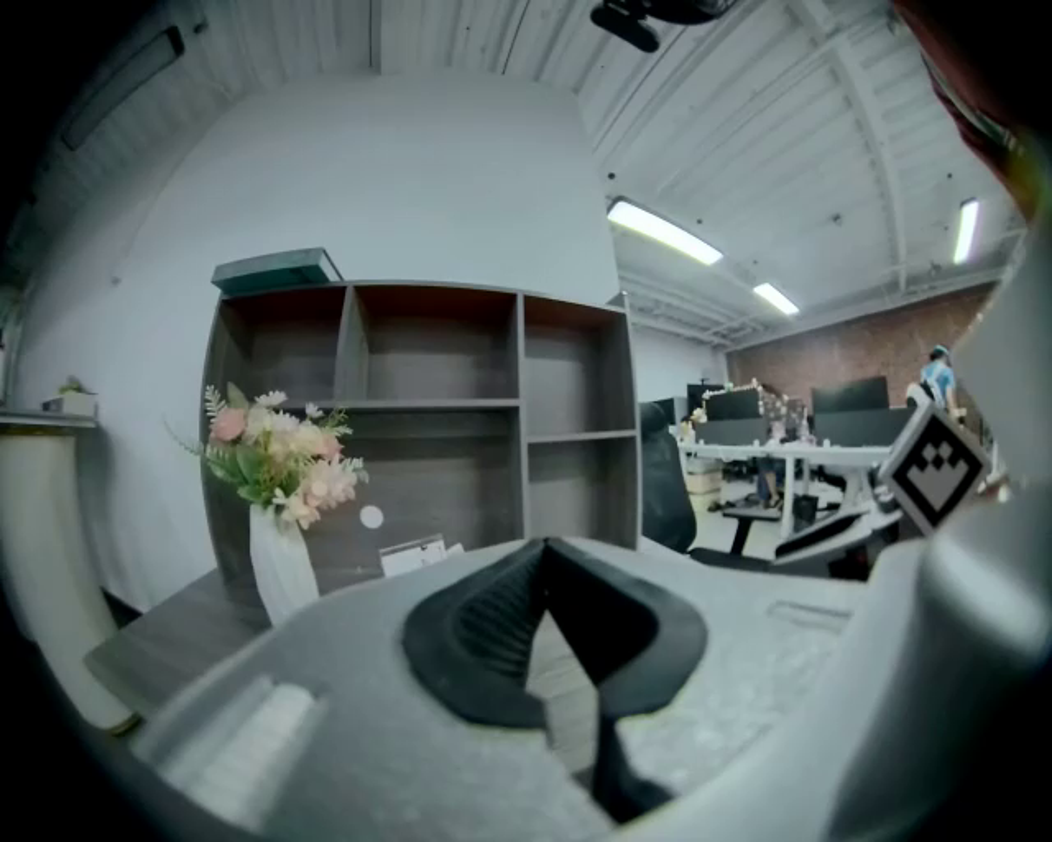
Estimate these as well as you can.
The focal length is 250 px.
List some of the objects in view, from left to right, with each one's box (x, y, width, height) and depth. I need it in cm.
- grey wooden shelf unit: [204, 283, 435, 296]; 51.2 cm
- white card: [381, 548, 43, 29]; 26.4 cm
- white card: [422, 536, 25, 28]; 30.9 cm
- black office chair: [639, 403, 185, 174]; 91.0 cm
- black computer monitor: [687, 383, 21, 31]; 346.5 cm
- black computer monitor: [705, 388, 56, 33]; 183.6 cm

